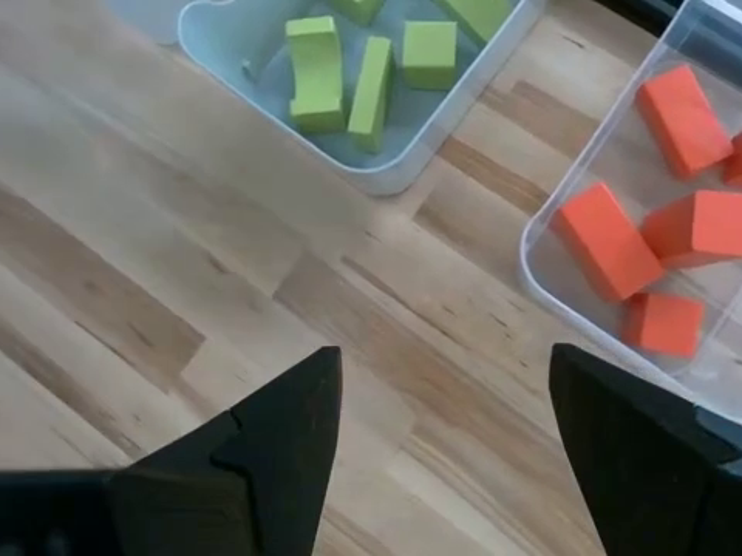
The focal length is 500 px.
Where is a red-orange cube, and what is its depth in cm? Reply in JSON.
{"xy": [662, 326], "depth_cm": 27.2}
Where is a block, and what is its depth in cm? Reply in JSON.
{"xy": [592, 226], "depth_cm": 27.3}
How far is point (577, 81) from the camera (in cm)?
31.7
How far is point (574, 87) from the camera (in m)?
0.317
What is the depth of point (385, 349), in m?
0.310
